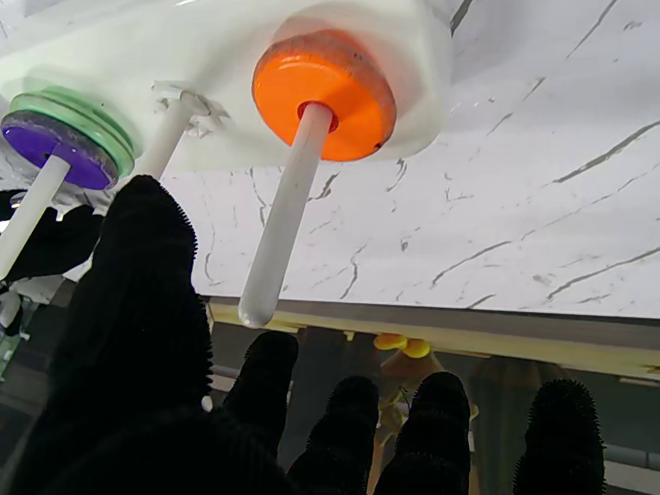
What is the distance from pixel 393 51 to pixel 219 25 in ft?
0.191

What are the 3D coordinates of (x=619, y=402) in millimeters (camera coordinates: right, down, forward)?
(354, 189, 497)

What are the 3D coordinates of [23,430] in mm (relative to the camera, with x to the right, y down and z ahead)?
(-815, 486, 1038)

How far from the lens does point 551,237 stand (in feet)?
0.816

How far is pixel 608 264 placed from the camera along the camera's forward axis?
258mm

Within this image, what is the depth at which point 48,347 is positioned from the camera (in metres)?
1.169

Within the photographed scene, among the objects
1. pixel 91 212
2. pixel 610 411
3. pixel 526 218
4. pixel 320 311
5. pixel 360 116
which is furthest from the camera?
pixel 320 311

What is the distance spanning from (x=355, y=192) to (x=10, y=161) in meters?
0.327

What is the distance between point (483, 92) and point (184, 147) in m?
0.140

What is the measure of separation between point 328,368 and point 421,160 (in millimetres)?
551

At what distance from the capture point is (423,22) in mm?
119

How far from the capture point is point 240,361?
2.601 feet

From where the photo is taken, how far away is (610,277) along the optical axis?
269 millimetres

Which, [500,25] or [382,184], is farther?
[382,184]

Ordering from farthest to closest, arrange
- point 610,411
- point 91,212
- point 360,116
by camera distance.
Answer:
point 610,411, point 91,212, point 360,116

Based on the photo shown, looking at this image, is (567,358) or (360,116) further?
(567,358)

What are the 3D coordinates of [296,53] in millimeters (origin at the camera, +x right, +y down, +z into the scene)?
(-10, -57, 123)

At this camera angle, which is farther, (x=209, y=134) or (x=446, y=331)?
(x=446, y=331)

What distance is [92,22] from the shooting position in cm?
15.1

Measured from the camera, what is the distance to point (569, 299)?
0.310 metres

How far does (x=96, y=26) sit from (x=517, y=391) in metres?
0.592

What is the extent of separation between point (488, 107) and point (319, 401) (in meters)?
0.605

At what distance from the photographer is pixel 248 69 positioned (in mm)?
149
